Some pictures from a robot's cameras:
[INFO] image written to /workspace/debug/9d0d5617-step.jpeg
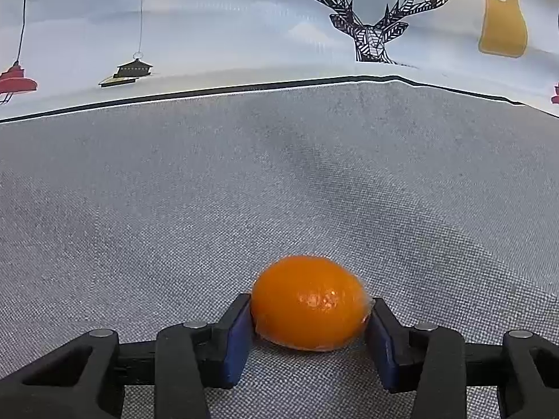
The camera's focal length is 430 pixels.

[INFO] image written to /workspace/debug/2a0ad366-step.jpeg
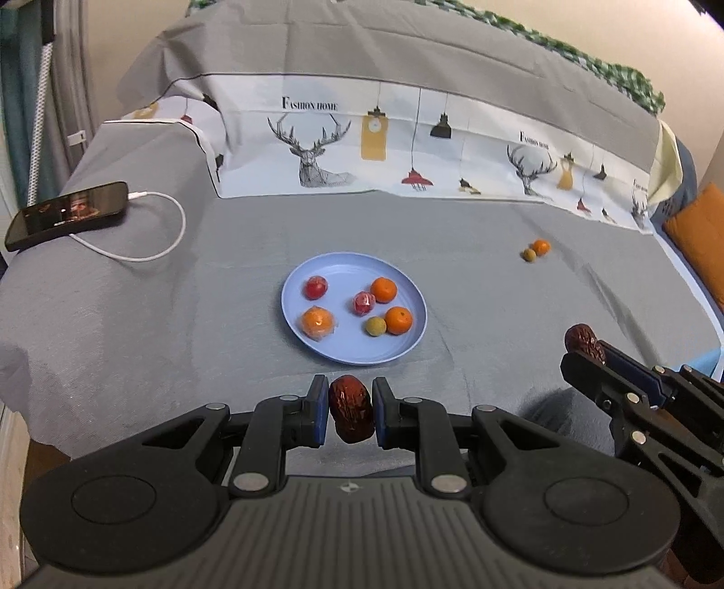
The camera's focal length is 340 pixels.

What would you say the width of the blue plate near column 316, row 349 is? 0.201 m.
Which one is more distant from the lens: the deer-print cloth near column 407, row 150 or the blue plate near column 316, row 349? The deer-print cloth.
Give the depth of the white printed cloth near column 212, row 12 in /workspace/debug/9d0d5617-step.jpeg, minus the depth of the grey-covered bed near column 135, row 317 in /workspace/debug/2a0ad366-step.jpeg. 0.089 m.
